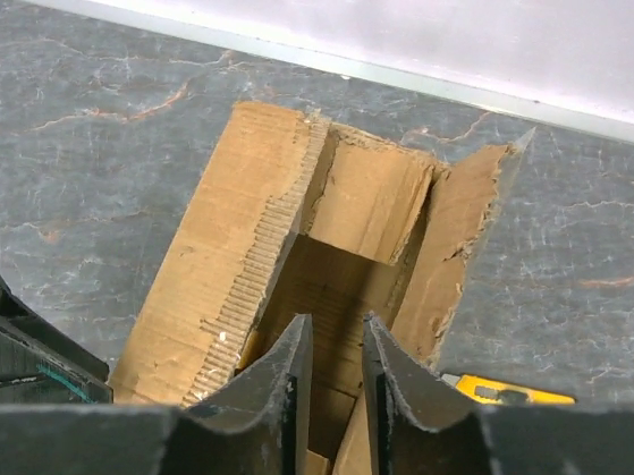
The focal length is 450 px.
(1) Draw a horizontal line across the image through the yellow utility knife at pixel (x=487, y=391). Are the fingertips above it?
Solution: Yes.
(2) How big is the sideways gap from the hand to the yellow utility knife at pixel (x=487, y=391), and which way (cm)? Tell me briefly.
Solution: 14.0 cm right, approximately.
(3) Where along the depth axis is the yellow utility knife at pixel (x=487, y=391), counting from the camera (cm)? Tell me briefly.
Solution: Depth: 41.8 cm.
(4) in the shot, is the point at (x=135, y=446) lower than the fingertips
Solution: Yes.
